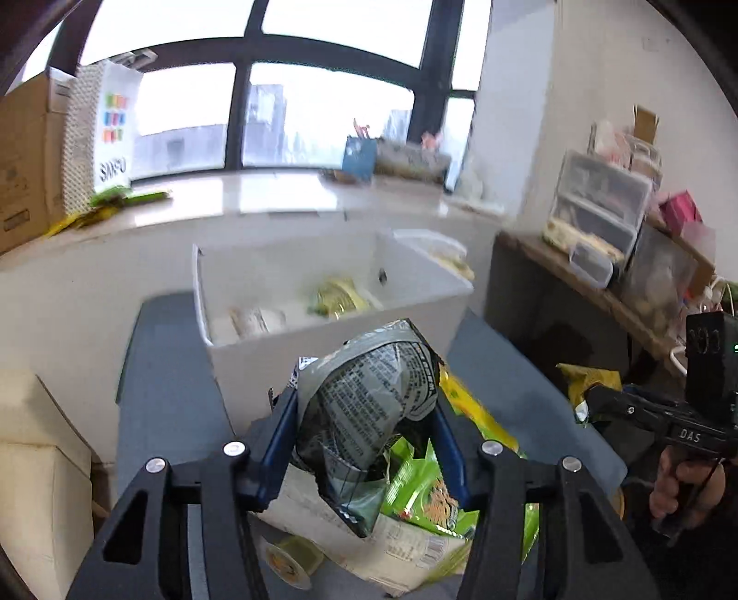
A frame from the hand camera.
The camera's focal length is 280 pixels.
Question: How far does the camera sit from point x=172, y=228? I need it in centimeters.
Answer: 36.1

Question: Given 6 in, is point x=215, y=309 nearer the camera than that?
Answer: No.

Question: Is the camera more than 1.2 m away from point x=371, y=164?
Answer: No.

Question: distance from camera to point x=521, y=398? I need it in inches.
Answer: 13.7

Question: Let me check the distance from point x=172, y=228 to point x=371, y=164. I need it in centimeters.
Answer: 61.6

